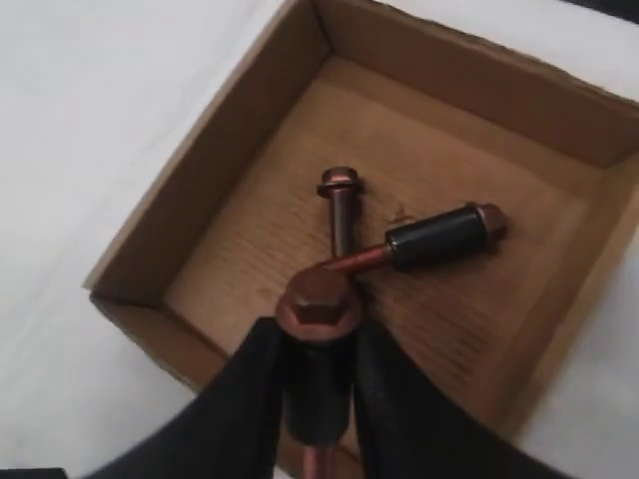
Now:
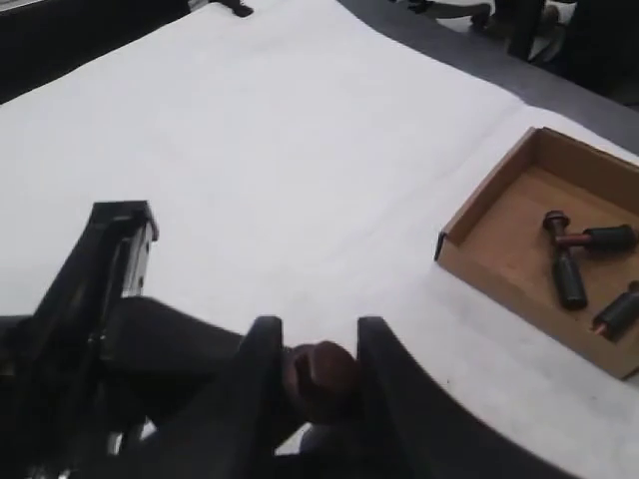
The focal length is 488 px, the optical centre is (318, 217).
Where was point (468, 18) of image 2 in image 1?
out of view
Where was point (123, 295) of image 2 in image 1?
moved
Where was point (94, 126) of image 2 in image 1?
out of view
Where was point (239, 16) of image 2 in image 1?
out of view
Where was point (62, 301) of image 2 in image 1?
moved
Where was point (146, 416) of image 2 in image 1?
moved
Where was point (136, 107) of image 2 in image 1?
out of view
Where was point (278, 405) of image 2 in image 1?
on the gripper
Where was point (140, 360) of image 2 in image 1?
moved
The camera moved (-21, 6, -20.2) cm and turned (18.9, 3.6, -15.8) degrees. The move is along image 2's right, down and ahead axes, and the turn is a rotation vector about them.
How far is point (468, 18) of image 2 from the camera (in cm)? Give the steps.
Same point in image 1: out of view, so can't triangulate
Estimated depth ~ 184.3 cm
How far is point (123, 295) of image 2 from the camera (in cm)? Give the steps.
Same point in image 1: it moved, so can't triangulate
Estimated depth ~ 15.9 cm
